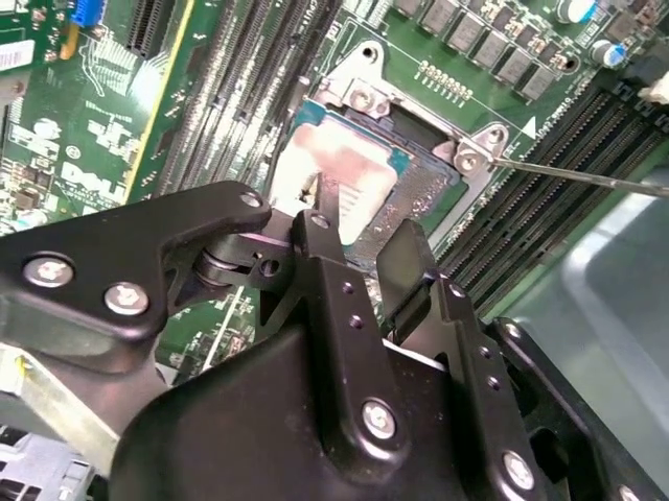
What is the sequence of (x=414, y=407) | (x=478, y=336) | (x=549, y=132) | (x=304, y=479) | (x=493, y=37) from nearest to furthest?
(x=304, y=479), (x=414, y=407), (x=478, y=336), (x=493, y=37), (x=549, y=132)

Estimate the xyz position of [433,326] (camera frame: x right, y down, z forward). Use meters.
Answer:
(0.027, 0.021, 0.111)

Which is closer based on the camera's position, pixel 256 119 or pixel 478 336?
pixel 478 336

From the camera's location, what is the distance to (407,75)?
5.72 inches

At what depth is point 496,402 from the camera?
0.08 meters

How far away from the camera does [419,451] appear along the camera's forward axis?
0.07 metres

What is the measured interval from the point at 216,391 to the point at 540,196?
0.494 ft

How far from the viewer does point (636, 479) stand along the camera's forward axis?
0.285ft

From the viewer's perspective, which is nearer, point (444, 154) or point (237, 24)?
point (237, 24)

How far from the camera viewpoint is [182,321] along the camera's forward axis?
0.21 meters

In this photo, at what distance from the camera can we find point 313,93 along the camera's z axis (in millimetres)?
148

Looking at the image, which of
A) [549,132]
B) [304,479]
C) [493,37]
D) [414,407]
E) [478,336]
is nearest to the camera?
[304,479]

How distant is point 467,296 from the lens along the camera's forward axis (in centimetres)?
12.1

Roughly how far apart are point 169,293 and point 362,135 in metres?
0.09

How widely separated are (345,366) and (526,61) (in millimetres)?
123

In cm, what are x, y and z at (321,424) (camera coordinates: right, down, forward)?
(-0.2, 2.8, 6.5)

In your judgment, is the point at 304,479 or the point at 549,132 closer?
the point at 304,479

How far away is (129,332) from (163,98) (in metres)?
0.09

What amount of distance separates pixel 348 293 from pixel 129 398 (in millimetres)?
44

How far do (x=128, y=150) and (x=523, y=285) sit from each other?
0.18 meters

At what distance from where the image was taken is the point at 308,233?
0.11 meters

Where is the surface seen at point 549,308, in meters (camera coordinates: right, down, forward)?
(0.096, 0.027, 0.182)

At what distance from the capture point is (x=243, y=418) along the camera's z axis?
6.0 centimetres
